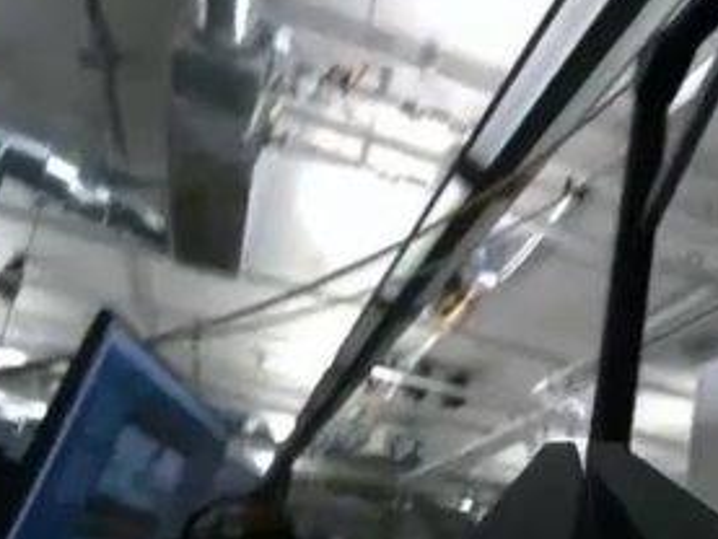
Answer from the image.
1. Depth estimate for point (16, 478), please. Report lengths in cm. Number only.
97
2. Is point (130, 193) farther from the camera than point (390, 37), or is it the other way around?
point (130, 193)
3. From the camera, how far is point (338, 182), in cm? Number only.
270
4. Guess how far point (252, 231) is from the lens. Report lengths in cm. Number only.
315
5. What's the camera's distance to point (561, 317), in cm? Number only.
306
6. Measure point (16, 478) to point (252, 231), straight line. Report lengths in cm. Number only.
222
7. From this vantage point, how far off is point (659, 392), in cm? Number only.
324
